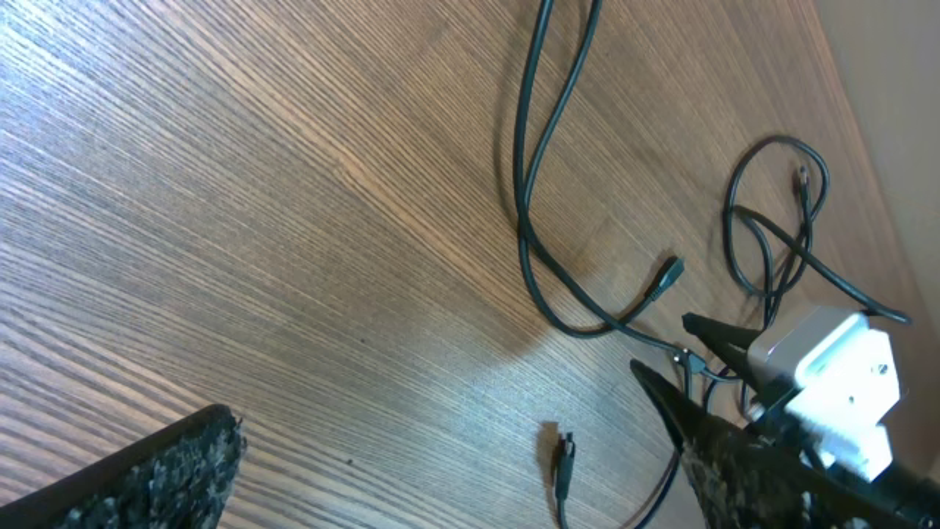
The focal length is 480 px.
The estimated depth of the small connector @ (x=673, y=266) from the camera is 370 mm.
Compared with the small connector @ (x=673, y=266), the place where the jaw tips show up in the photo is lower.
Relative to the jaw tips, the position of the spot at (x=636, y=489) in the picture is lower.
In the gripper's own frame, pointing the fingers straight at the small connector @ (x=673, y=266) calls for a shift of 158 mm right and 92 mm down.
